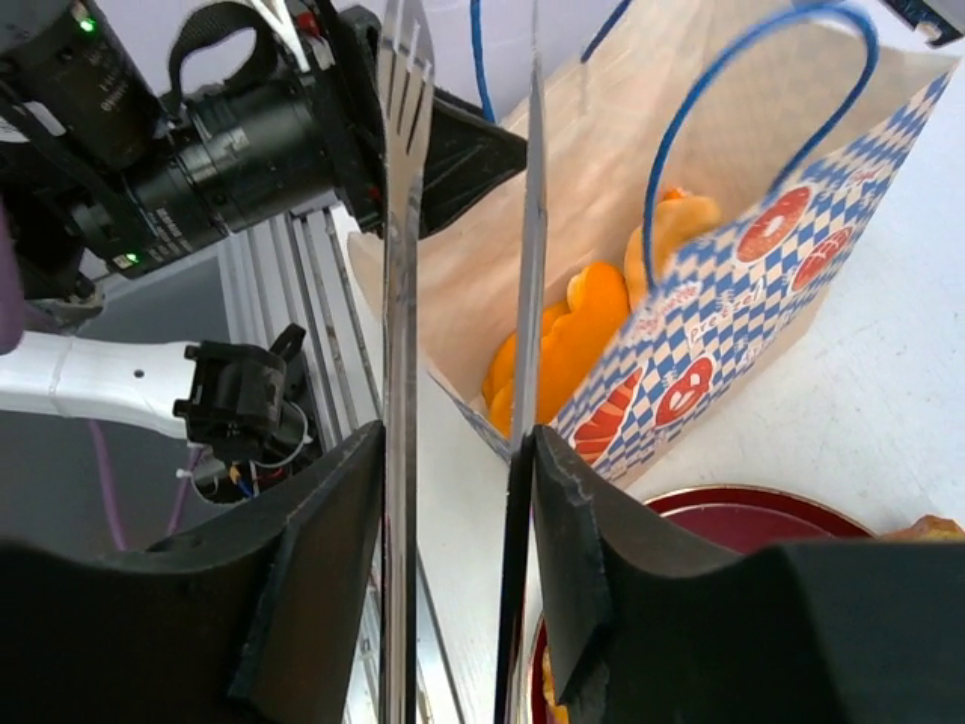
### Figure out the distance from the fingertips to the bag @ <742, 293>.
23.2 centimeters in a straight line.

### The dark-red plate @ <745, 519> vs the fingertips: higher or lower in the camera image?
The dark-red plate @ <745, 519> is lower in the camera image.

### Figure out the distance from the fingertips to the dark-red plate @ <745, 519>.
39.1 centimeters in a straight line.

